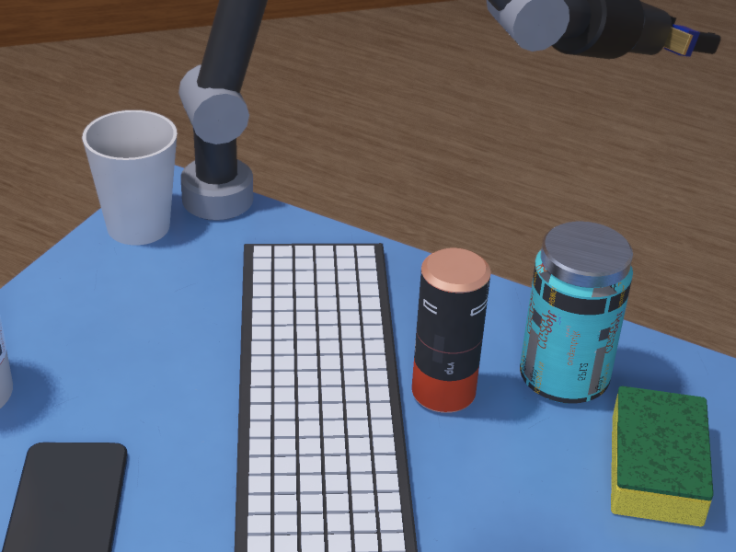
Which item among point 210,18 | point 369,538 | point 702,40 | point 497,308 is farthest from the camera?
point 210,18

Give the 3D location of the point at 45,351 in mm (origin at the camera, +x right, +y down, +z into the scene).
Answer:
(-272, 64, 1064)

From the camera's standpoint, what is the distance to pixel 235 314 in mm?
1112

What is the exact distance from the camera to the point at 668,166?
2.83 metres

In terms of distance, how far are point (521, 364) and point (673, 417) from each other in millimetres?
137

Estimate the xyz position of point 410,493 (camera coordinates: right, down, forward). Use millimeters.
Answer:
(32, 162, 939)

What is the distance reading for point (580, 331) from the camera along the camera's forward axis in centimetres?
98.3

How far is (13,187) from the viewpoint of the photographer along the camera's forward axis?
8.756ft

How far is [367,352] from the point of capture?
1.05 meters

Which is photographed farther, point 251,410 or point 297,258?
point 297,258

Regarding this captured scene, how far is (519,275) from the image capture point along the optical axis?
2496 millimetres

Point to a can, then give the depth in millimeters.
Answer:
(450, 329), 964 millimeters

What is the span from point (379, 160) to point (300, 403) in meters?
1.83

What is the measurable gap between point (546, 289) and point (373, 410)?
0.549ft

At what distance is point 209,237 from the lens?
119.9cm

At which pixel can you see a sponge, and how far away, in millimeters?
(661, 456), 946 millimeters

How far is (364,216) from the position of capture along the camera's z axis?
8.637 feet

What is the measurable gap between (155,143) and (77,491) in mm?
381
